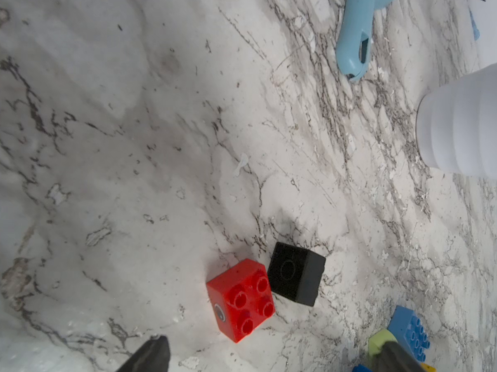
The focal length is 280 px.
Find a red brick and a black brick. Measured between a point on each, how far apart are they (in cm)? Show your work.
Red brick: at (241, 300), depth ≈ 15.9 cm
Black brick: at (295, 272), depth ≈ 18.3 cm
Difference in the image plane ≈ 3.5 cm
Depth difference = 18.3 − 15.9 = 2.4 cm
Total distance = √(difference in the image plane² + depth difference²) = √(3.5² + 2.4²) = 4.2 cm
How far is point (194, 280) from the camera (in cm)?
16.3
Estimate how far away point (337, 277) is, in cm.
25.2
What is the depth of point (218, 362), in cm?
17.5
